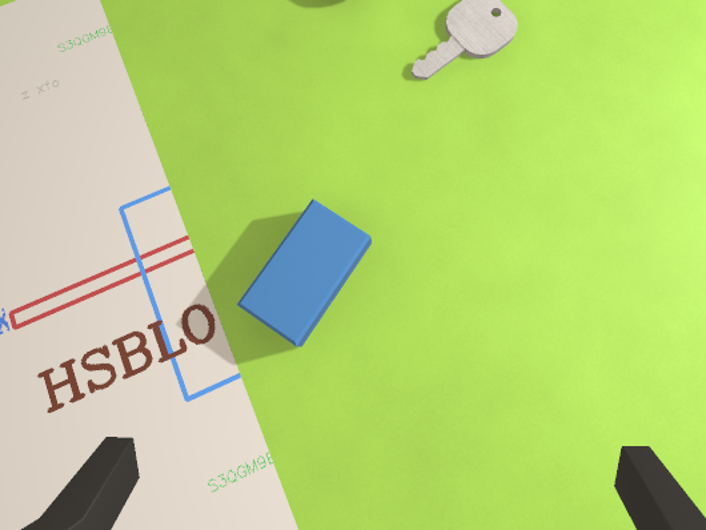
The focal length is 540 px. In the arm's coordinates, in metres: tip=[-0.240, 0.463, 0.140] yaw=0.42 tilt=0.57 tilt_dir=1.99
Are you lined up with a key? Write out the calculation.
Key: at (470, 33)
Spot straight below the gripper: (375, 423)
Offset right in the image ≈ 0.034 m
Offset up in the image ≈ 0.140 m
Image right, in the arm's axes = (cos(yaw), sin(yaw)) = (cos(0.42), sin(0.42)) = (0.913, 0.408)
Image up, in the arm's axes = (-sin(yaw), cos(yaw)) = (-0.408, 0.913)
Move = offset right × image right + offset up × image up = 0.034 × (0.913, 0.408) + 0.140 × (-0.408, 0.913) = (-0.026, 0.142) m
Target = tip + move = (-0.240, 0.463) + (-0.026, 0.142) = (-0.266, 0.605) m
Length of the move = √((-0.026)² + 0.142²) = 0.144 m
Lined up (within 0.02 m)? 0.144 ≥ 0.02, so no
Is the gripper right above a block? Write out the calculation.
Block: at (305, 273)
Spot straight below the gripper: (375, 423)
Offset right in the image ≈ -0.023 m
Offset up in the image ≈ 0.046 m
Image right, in the arm's axes = (cos(yaw), sin(yaw)) = (cos(0.42), sin(0.42)) = (0.913, 0.408)
Image up, in the arm's axes = (-sin(yaw), cos(yaw)) = (-0.408, 0.913)
Move = offset right × image right + offset up × image up = -0.023 × (0.913, 0.408) + 0.046 × (-0.408, 0.913) = (-0.040, 0.033) m
Target = tip + move = (-0.240, 0.463) + (-0.040, 0.033) = (-0.280, 0.496) m
Length of the move = √((-0.040)² + 0.033²) = 0.052 m
Lined up (within 0.02 m)? 0.052 ≥ 0.02, so no
